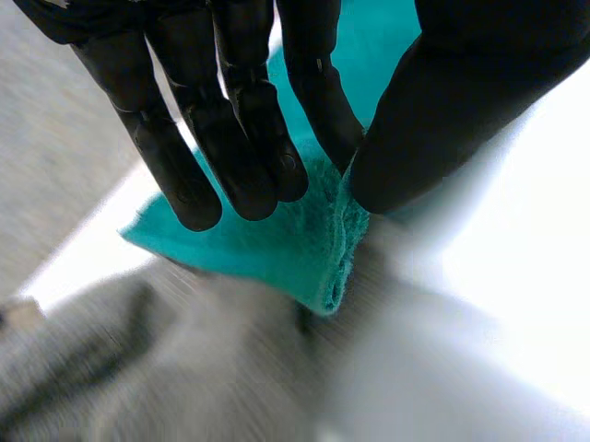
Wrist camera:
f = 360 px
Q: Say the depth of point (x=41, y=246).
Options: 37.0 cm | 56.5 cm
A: 56.5 cm
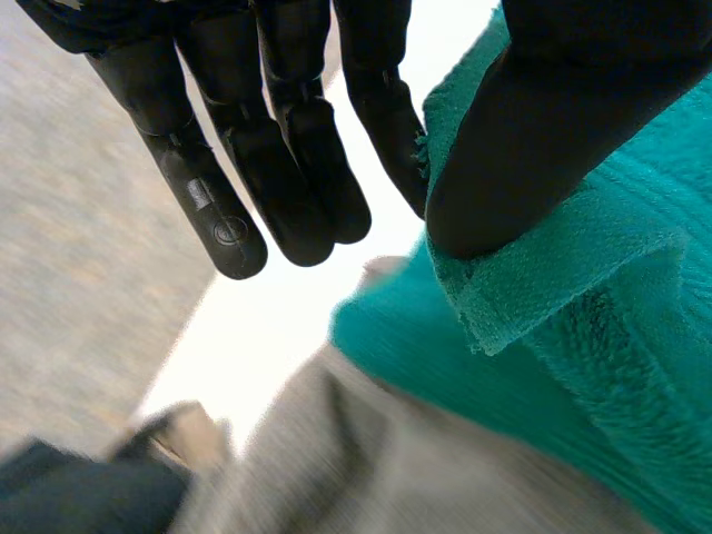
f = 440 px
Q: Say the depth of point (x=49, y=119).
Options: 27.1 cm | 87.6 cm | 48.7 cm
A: 48.7 cm
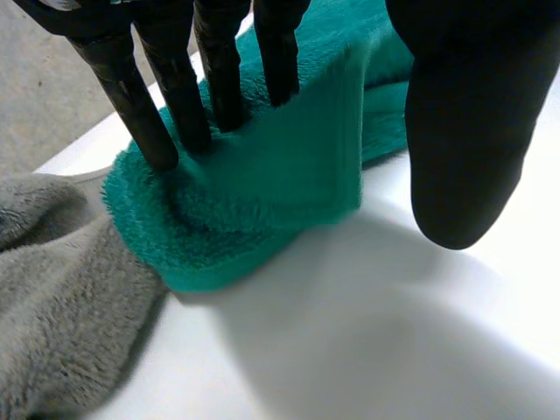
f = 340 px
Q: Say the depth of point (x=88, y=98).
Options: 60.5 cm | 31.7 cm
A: 60.5 cm
